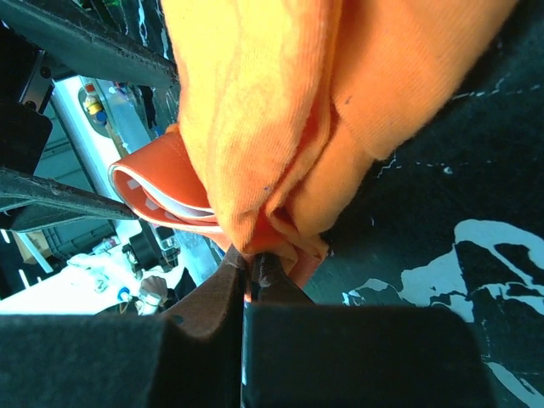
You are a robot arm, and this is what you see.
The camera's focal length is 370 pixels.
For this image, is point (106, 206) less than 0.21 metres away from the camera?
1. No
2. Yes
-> 2
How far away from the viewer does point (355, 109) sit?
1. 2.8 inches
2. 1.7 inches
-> 1
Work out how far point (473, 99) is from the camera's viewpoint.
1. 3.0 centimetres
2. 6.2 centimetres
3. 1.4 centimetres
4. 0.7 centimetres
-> 2
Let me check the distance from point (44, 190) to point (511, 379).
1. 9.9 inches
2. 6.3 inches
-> 2
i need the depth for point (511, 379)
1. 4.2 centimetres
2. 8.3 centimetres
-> 2
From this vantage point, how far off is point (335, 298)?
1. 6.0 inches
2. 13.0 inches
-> 1
